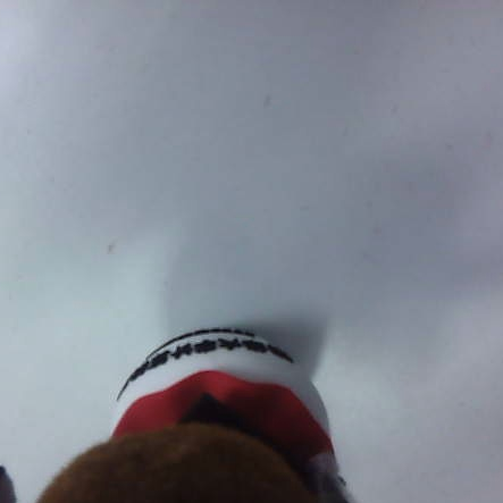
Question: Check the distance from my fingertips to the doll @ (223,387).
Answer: About 2.7 cm

